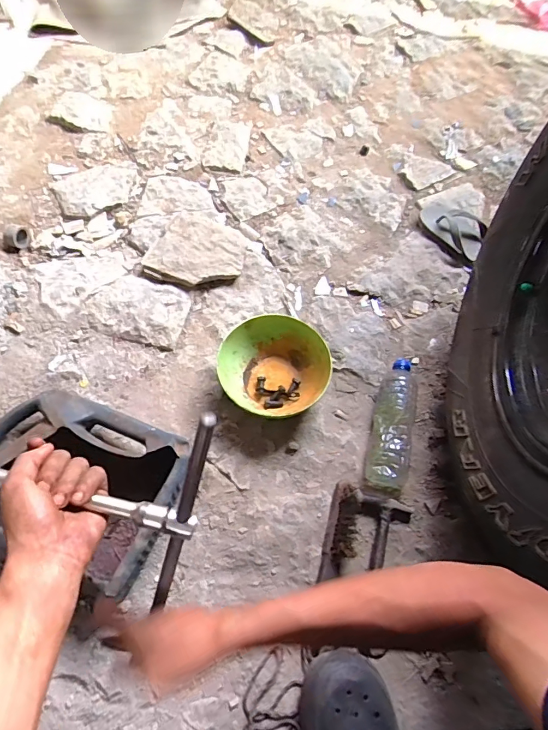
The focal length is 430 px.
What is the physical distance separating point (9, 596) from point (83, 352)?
534 millimetres

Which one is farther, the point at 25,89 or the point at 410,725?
the point at 25,89

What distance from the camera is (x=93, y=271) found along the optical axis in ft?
2.839

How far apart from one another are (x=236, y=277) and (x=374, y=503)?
0.510m

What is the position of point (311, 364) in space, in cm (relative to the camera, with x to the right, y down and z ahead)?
(6.9, 0.0, 77.6)

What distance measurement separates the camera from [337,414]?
2.536 feet

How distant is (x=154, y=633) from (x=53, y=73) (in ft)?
4.313

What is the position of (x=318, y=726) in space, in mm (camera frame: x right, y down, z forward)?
(54, 440, 521)

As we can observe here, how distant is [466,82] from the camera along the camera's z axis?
1.262 m

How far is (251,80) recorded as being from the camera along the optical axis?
3.855 feet

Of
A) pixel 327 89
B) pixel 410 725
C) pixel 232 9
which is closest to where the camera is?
pixel 410 725

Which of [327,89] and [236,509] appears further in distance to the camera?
[327,89]

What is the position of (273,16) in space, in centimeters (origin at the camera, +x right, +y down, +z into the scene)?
(-0.3, -107.1, 131.7)

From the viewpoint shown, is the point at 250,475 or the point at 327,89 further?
the point at 327,89

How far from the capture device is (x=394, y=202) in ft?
3.298

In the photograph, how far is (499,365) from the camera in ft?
1.995

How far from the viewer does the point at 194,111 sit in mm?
1100

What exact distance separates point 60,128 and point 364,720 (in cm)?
129.5

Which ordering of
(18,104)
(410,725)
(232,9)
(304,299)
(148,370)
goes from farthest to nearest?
1. (232,9)
2. (18,104)
3. (304,299)
4. (148,370)
5. (410,725)

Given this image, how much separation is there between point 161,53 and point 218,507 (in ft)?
4.025

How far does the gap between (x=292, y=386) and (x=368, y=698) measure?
0.454 m

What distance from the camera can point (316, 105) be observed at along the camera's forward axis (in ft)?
3.781

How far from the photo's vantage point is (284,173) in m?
1.038
